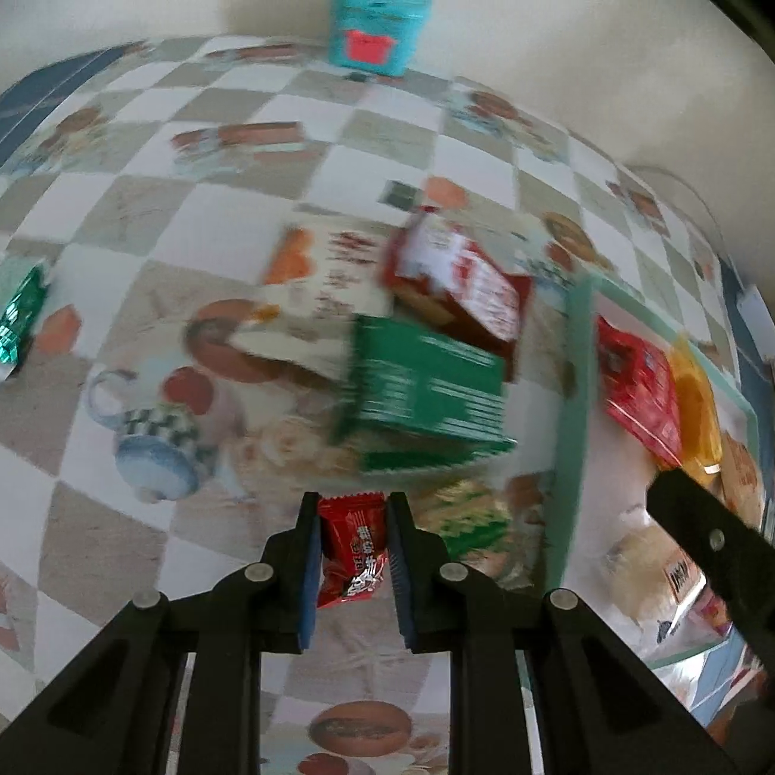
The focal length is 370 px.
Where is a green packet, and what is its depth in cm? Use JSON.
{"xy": [422, 396], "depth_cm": 13.5}
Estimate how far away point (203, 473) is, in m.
0.15
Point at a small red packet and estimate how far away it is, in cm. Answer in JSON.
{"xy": [353, 520], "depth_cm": 11.0}
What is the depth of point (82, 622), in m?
0.12
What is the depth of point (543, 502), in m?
0.17
